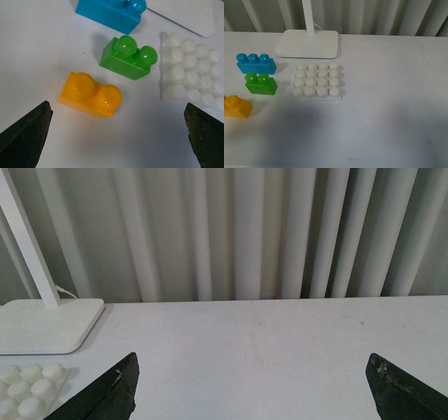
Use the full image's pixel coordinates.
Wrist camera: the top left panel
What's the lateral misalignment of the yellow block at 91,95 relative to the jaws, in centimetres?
2.0 centimetres left.
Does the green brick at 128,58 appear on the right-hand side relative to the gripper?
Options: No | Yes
Yes
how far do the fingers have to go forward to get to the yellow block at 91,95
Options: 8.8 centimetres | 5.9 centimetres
5.9 centimetres
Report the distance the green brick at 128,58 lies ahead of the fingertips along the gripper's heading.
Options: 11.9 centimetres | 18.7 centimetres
11.9 centimetres
